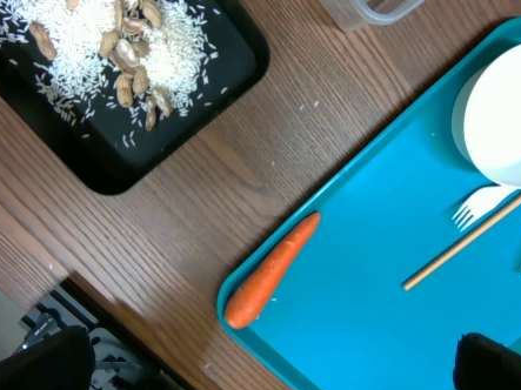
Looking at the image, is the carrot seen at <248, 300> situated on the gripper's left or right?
left

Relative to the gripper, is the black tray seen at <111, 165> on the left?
yes

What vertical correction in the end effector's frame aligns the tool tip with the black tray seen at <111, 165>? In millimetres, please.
down: 40 millimetres

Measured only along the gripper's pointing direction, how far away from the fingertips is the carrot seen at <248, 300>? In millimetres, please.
around 216 millimetres

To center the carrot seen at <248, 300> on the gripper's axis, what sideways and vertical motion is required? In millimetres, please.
left: 25 millimetres / down: 160 millimetres

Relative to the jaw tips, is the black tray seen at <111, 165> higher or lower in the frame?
higher

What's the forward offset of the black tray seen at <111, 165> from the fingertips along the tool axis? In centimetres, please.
around 25.6 centimetres

